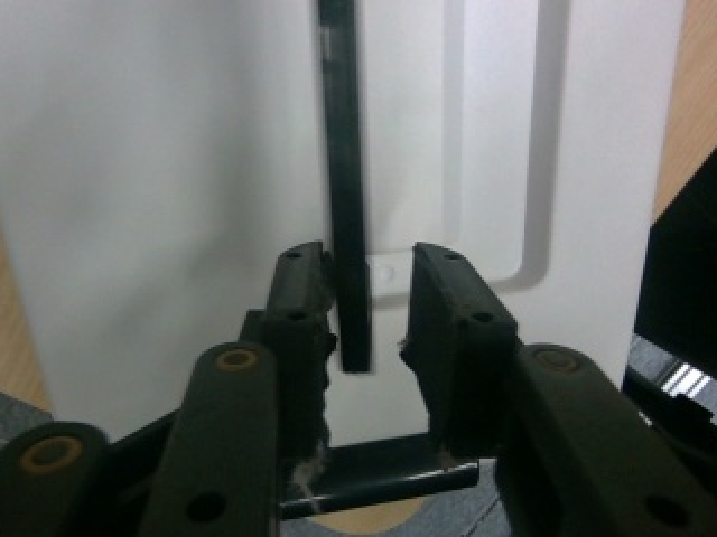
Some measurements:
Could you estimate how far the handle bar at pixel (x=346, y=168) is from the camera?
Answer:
125 mm
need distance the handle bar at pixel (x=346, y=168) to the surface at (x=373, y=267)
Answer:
32 mm
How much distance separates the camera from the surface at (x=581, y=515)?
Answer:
55 mm
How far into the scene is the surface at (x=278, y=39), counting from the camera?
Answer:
120 mm
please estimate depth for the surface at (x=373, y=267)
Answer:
143 mm
